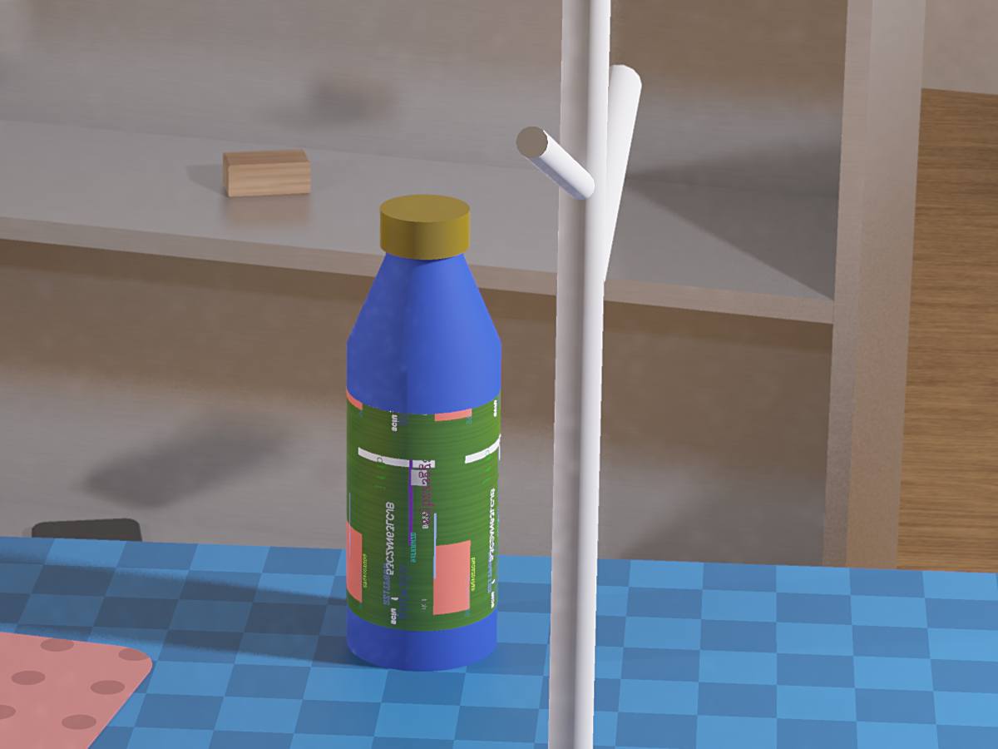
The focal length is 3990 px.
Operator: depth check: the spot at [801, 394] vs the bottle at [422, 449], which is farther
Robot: spot at [801, 394]
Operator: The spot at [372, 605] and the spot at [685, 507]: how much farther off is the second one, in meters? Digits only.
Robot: 1.15
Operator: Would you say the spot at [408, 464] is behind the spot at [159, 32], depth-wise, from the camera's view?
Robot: no
